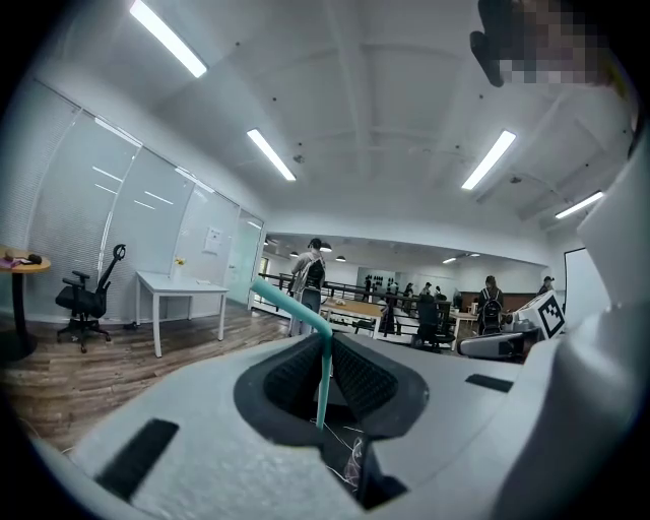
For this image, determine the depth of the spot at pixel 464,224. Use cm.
275.8 centimeters
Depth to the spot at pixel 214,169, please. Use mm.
2295 millimeters
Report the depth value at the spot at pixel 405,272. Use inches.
174.0 inches
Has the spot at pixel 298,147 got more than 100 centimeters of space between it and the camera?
yes
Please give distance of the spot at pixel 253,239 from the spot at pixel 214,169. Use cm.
195.6 centimeters
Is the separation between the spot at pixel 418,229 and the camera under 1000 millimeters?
no
